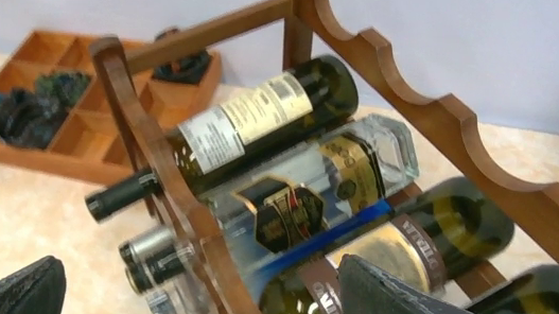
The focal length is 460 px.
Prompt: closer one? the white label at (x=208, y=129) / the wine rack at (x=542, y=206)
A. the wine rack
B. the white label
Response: A. the wine rack

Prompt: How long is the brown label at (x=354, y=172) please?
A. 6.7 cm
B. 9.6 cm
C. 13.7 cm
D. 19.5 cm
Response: A. 6.7 cm

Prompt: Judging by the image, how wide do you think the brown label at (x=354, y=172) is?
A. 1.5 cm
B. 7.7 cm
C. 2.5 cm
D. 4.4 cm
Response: D. 4.4 cm

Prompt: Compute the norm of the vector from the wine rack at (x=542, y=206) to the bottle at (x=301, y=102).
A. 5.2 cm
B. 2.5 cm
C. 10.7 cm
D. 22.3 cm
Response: D. 22.3 cm

